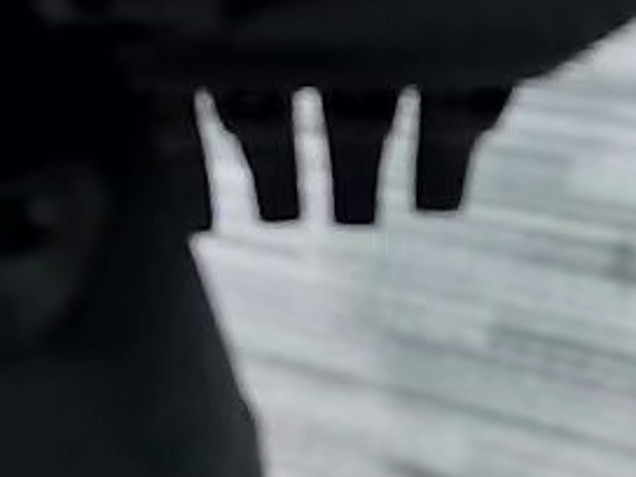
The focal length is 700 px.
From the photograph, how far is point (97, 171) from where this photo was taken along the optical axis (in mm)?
69

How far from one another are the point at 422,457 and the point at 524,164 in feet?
0.893

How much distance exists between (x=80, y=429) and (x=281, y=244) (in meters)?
0.601

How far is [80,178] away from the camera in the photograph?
68 mm

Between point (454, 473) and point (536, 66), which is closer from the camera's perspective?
point (536, 66)

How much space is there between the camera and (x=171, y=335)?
79 mm

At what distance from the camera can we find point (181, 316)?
0.080m

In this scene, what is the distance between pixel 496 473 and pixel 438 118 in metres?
0.535

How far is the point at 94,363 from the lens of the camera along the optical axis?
0.237 feet

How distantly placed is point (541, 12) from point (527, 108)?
0.598m

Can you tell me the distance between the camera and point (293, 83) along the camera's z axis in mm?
72

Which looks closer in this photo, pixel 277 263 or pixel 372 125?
pixel 372 125

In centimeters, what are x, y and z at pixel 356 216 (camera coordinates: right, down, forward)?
(0.9, -0.5, 16.2)

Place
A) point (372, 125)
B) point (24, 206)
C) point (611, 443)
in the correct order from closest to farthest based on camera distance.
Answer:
point (24, 206), point (372, 125), point (611, 443)

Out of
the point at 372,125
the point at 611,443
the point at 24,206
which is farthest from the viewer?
the point at 611,443

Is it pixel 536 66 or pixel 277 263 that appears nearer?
pixel 536 66

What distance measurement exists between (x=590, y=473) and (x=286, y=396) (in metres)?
0.269

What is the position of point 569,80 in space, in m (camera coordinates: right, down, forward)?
(0.226, -0.141, 0.617)

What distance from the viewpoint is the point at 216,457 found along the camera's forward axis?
0.290 ft

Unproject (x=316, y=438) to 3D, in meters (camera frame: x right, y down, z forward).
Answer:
(0.000, 0.181, 0.639)

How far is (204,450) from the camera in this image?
0.087m

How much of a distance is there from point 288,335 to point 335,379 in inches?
2.39

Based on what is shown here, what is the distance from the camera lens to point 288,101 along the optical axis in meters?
0.112
